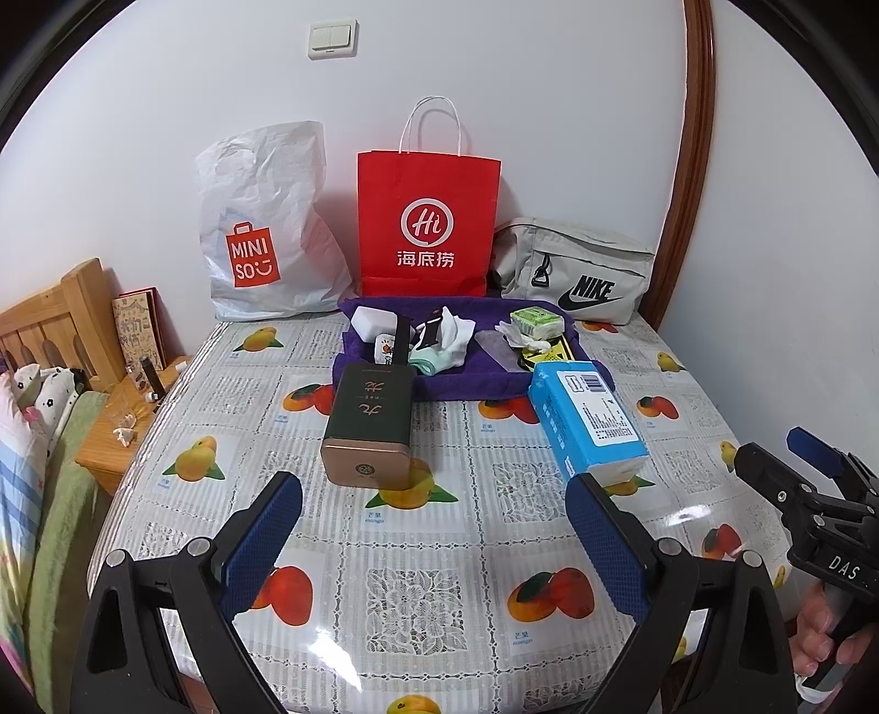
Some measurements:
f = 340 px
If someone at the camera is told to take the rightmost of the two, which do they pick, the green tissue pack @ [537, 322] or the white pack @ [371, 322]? the green tissue pack
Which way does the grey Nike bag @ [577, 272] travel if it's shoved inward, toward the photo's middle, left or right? left
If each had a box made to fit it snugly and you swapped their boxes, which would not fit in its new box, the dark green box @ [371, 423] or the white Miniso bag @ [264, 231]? the white Miniso bag
